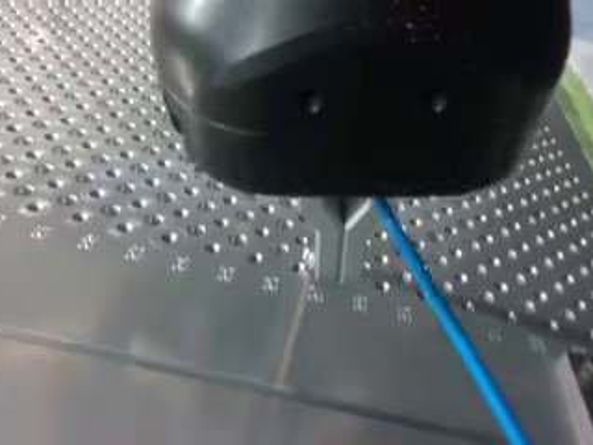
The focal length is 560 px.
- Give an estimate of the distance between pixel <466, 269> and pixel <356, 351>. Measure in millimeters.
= 90
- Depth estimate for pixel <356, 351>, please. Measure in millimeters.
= 221
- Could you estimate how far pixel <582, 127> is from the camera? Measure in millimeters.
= 484
